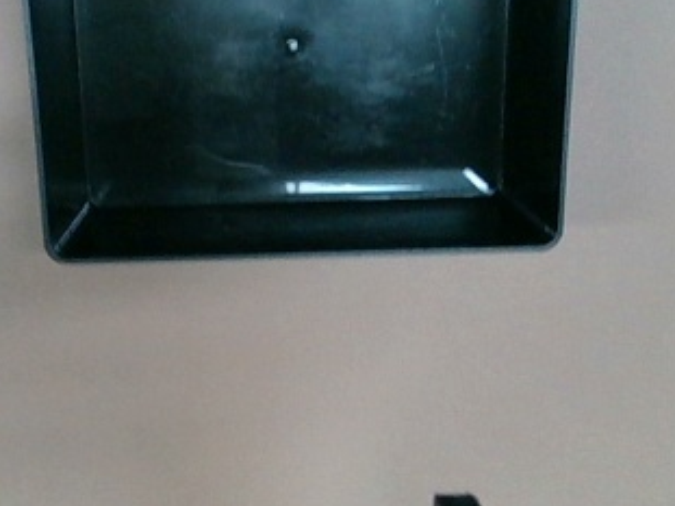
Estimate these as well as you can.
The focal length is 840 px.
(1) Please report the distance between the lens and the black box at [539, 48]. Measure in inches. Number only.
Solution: 21.9
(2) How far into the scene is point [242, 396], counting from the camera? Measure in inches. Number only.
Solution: 26.0
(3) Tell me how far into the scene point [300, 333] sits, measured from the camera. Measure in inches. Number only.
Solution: 25.5
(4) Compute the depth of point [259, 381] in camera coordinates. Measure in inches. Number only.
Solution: 25.9
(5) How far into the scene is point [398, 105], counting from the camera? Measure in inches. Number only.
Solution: 23.6
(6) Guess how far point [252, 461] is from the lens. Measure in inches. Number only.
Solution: 26.7
